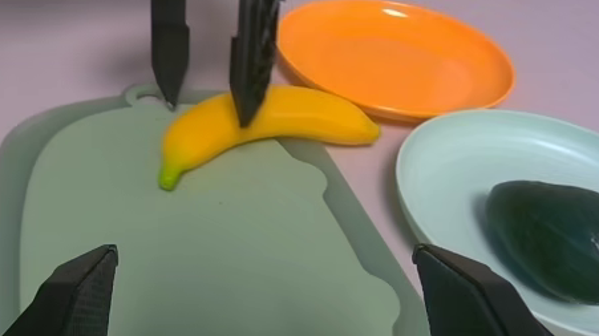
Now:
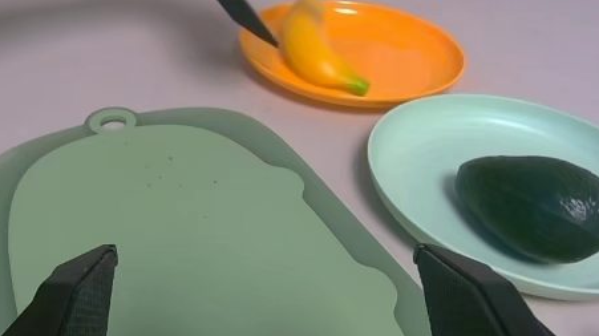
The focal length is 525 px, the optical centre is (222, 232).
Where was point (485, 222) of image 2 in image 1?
[508, 249]
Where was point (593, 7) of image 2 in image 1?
out of view
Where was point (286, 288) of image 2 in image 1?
[285, 288]
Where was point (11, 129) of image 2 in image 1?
[49, 93]
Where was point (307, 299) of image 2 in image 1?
[305, 302]
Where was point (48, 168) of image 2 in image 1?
[76, 135]
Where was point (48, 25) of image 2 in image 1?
out of view
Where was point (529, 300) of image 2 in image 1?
out of view
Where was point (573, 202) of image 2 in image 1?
out of view
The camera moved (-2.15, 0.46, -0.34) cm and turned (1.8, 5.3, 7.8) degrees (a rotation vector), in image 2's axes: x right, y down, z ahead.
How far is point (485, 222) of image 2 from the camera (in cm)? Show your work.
Match in image 1: (508, 249)
Lens distortion: small
With the camera's turn undone = (508, 249) rotated by (-1.8, -5.3, -7.8) degrees = (449, 230)
Shift in x = 449 − 485 = -36 px
Pixels from centre = 449 − 222 = 227 px
Depth = (focal length × move right − pixels from centre × move ahead) / shift = (525 × (-2.15) − 227 × (-0.34)) / (-36) = (-1128.75 − (-77.18)) / (-36) = -1051.57 / (-36) = 29.2 cm
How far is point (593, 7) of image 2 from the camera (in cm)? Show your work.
Match in image 1: out of view, so can't triangulate
Depth by eye ≈ 58.3 cm
